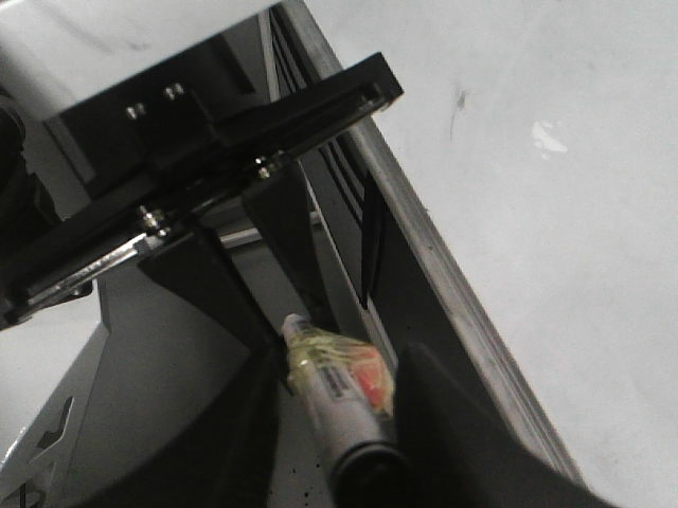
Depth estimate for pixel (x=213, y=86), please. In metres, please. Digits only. 0.160
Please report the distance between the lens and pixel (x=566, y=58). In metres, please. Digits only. 0.267
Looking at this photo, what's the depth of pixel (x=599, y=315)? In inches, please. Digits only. 9.2
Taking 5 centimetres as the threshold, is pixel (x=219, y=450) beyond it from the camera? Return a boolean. True
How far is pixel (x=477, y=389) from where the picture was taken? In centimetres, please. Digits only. 27.6
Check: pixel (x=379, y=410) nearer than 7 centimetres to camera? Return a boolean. False
